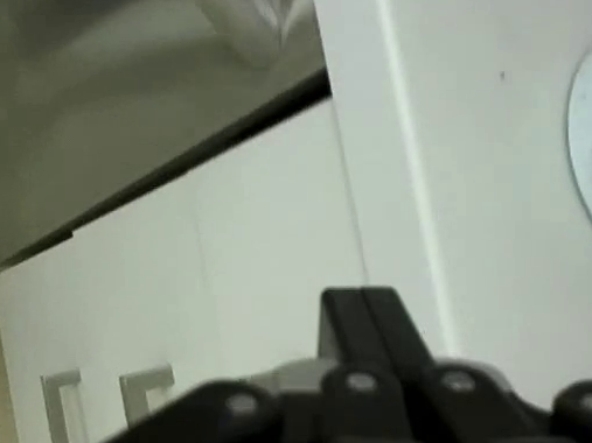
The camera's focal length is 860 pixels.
Q1. What is the Euclidean distance between the spot at pixel (x=406, y=223) and the spot at pixel (x=475, y=386)?
a) 0.199 metres
b) 0.390 metres
A1. a

Q2. Which is nearest the camera out of the spot at pixel (x=571, y=138) and the spot at pixel (x=475, y=386)?
a) the spot at pixel (x=475, y=386)
b) the spot at pixel (x=571, y=138)
A2. a

Q3. Checking: how far is the spot at pixel (x=569, y=126) from my camera right now?
a) 0.699 metres
b) 0.362 metres
c) 1.349 metres
A3. b

Q4. Depth estimate for the spot at pixel (x=559, y=370), please.
a) 0.341 metres
b) 0.673 metres
A4. a

Q5. What's the distance from my viewpoint to the spot at pixel (x=406, y=223)?
a) 0.199 metres
b) 0.326 metres
c) 0.534 metres
A5. b

